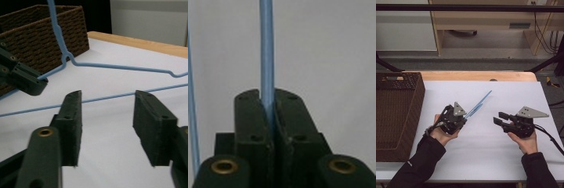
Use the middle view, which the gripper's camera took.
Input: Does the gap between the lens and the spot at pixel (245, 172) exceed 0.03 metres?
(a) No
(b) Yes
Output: b
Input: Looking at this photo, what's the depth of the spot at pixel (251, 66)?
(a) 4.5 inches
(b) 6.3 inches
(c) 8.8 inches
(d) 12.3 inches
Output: c
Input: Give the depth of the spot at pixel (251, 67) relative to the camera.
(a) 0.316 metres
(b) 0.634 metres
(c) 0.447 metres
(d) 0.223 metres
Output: d
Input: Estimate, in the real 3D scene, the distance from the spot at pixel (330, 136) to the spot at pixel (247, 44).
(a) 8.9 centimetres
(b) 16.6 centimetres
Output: a
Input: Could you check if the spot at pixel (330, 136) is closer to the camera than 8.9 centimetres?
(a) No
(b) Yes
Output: a
